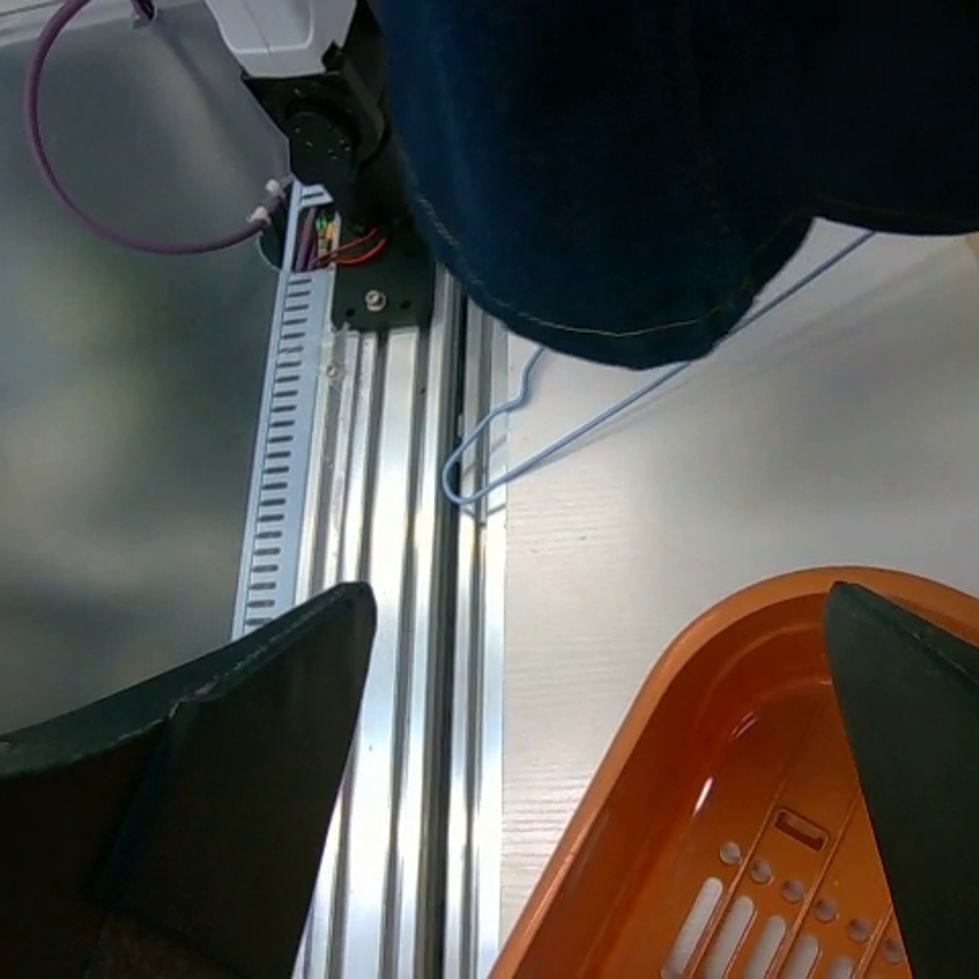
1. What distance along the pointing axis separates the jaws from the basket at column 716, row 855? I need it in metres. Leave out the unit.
0.031
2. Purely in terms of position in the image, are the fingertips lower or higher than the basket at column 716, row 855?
higher
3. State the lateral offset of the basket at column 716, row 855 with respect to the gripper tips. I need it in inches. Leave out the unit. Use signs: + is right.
2.1
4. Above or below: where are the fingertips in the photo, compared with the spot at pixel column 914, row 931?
above
